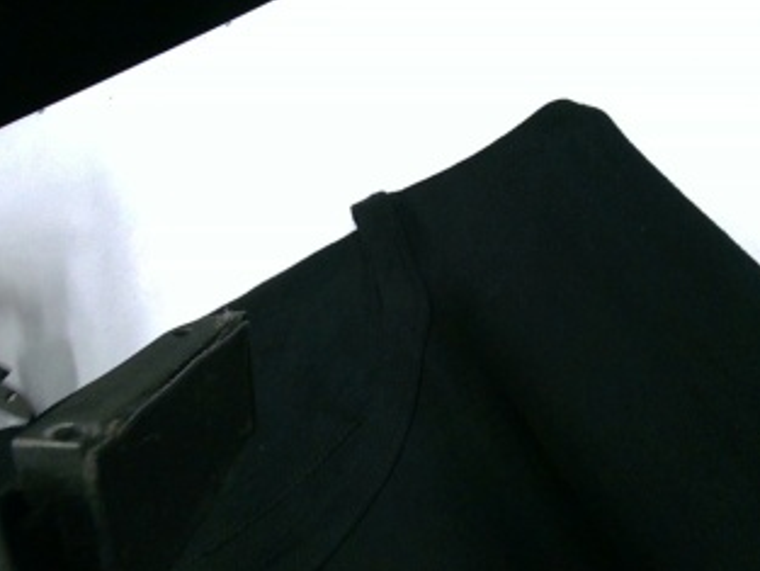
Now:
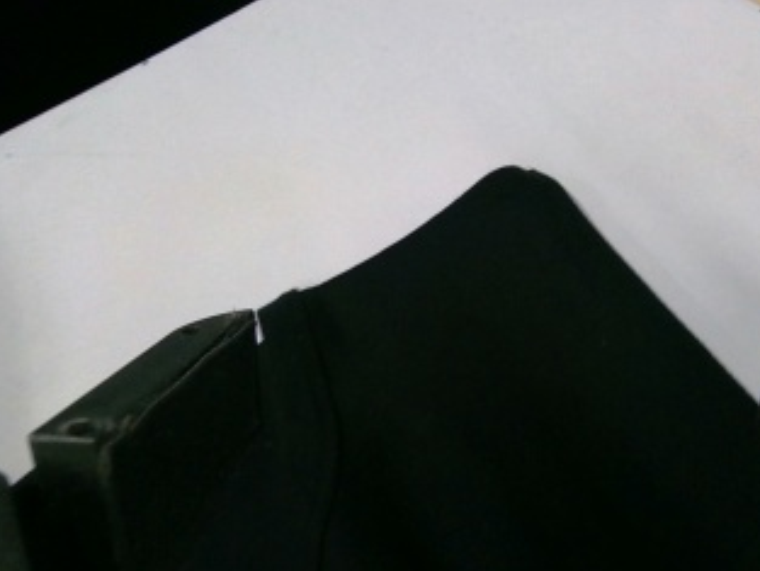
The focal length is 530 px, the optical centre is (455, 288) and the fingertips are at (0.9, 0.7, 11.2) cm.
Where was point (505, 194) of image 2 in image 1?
[561, 122]
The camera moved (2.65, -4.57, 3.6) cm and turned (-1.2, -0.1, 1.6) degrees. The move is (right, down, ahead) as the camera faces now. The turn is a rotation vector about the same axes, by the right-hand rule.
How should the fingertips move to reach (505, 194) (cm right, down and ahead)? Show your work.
In image 1: (561, 122)
Lens distortion: small
With the camera's turn undone = (561, 122) rotated by (1.2, 0.1, -1.6) degrees = (558, 107)
Disparity in y = 107 - 194 = -87 px
Pixels from centre = 107 - 288 = -181 px
Depth = (focal length · move down - pixels from centre · move ahead) / disparity = (530 · (-4.57) - (-181) · 3.6) / (-87) = (-2422.1 - (-651.6)) / (-87) = -1770.5 / (-87) = 20.4 cm
Right of the camera = (x - centre x) · depth / focal length = (505 - 455) · 20.4 / 530 = 1.9 cm
Down from the camera = (y - centre y) · depth / focal length = (194 - 288) · 20.4 / 530 = -3.6 cm
From the fingertips = (right, down, depth) - fingertips = (1.9, -3.6, 20.4) - (0.9, 0.7, 11.2) = (1.0, -4.3, 9.2) cm
If I closed now, would that point be between the fingertips? no
